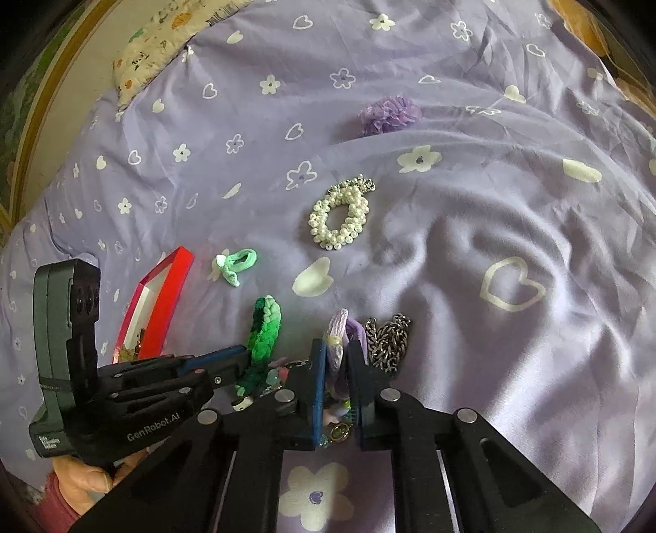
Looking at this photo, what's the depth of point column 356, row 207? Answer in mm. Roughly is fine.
198 millimetres

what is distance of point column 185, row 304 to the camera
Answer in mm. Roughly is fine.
285 millimetres

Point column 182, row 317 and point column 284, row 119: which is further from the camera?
Point column 284, row 119

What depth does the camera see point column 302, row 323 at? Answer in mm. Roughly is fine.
177 millimetres

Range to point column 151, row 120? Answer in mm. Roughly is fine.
384 millimetres

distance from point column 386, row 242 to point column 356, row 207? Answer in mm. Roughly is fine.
42 millimetres

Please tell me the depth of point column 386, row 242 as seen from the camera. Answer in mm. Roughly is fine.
178 millimetres

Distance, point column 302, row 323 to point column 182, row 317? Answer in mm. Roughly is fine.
195 millimetres

